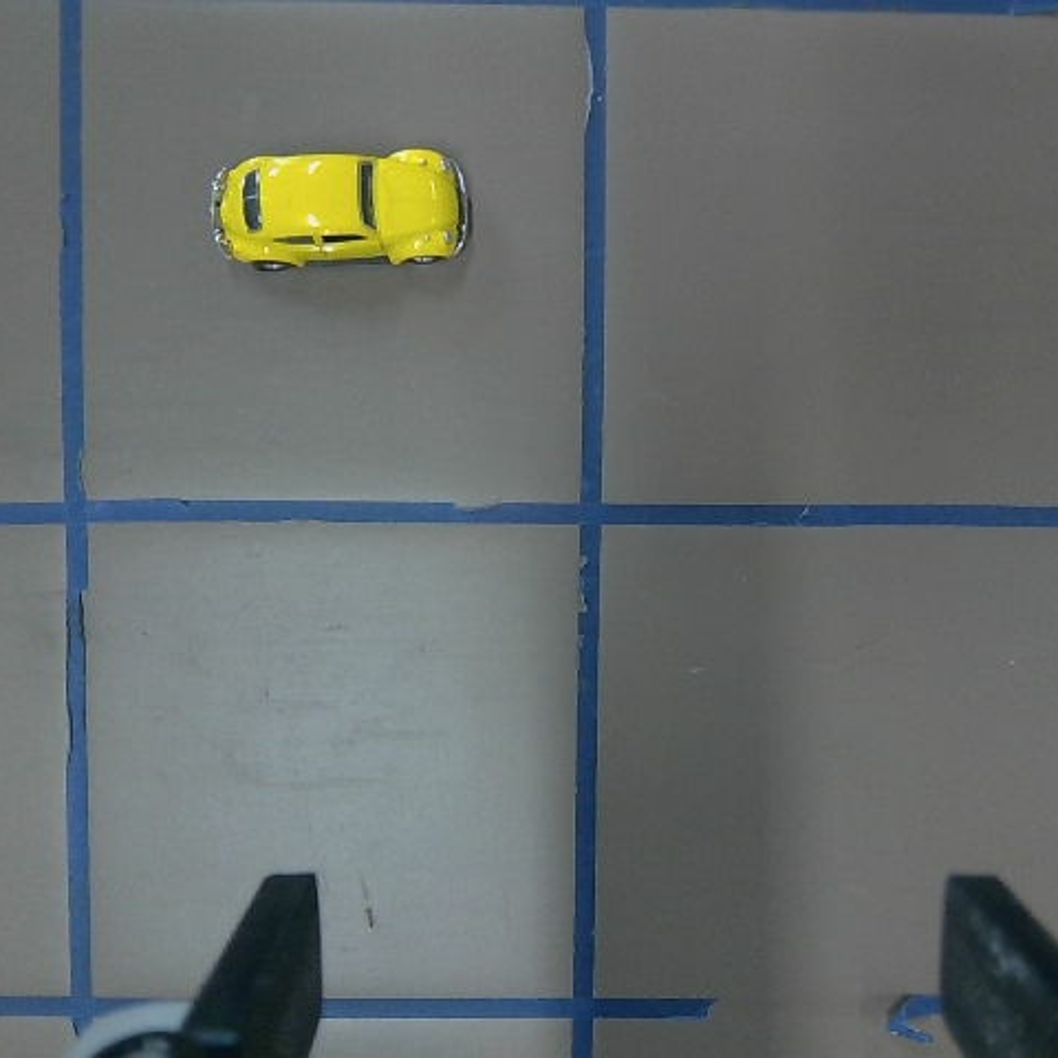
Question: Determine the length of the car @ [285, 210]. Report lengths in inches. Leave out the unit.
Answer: 4.5

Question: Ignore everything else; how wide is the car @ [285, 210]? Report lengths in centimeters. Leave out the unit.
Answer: 4.4

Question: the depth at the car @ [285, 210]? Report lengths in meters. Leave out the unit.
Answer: 0.439

